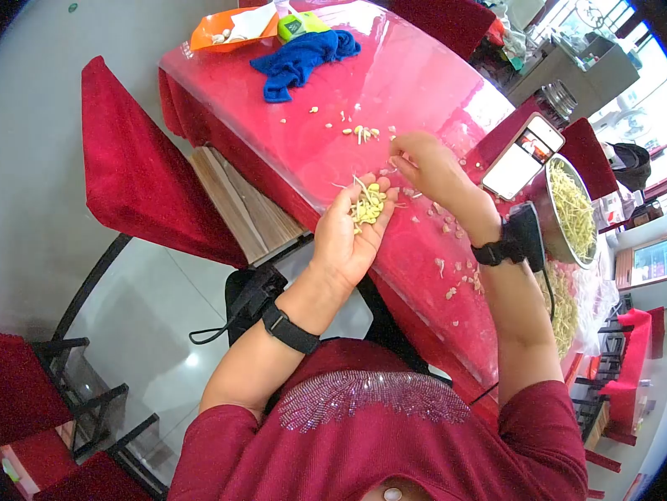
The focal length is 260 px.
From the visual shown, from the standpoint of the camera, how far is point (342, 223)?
260 millimetres

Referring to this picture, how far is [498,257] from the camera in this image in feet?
0.79

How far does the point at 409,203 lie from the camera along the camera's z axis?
0.34 m

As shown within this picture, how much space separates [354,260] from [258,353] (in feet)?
0.45

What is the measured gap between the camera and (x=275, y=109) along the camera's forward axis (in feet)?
1.14

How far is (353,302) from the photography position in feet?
3.33

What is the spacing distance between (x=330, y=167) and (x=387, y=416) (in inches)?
11.98

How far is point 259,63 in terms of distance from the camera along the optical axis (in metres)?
0.35

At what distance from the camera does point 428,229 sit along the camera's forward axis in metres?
0.34

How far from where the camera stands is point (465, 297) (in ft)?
1.07

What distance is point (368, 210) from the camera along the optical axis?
11.52 inches

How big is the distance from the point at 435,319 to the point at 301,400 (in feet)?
0.66

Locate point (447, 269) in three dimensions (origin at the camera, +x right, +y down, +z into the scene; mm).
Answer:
(157, 26, 329)

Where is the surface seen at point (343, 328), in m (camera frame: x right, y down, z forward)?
(0.041, 0.316, 1.008)

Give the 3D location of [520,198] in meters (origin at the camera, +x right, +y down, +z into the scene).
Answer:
(0.356, -0.101, 0.386)
